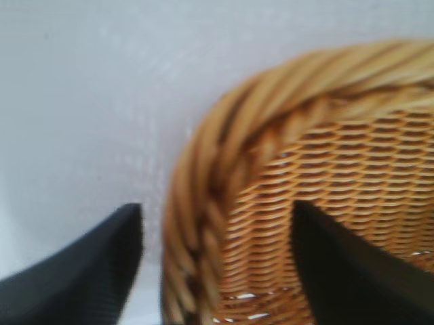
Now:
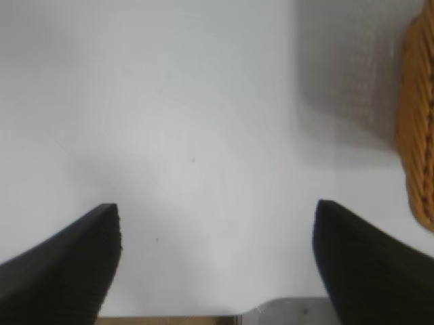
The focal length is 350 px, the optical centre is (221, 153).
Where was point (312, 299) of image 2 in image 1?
out of view
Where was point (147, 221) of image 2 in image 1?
out of view
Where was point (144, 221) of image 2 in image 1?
out of view
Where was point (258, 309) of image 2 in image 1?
out of view
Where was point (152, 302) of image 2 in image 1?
out of view
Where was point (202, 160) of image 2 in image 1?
out of view
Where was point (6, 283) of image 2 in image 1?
on the gripper
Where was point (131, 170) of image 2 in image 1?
out of view
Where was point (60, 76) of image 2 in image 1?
out of view
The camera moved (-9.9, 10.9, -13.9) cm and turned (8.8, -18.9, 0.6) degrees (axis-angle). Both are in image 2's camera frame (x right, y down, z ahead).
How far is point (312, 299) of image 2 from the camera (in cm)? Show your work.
Same point in image 1: out of view, so can't triangulate
Depth ≈ 36.9 cm
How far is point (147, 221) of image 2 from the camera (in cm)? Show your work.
Same point in image 1: out of view, so can't triangulate
Depth ≈ 34.1 cm
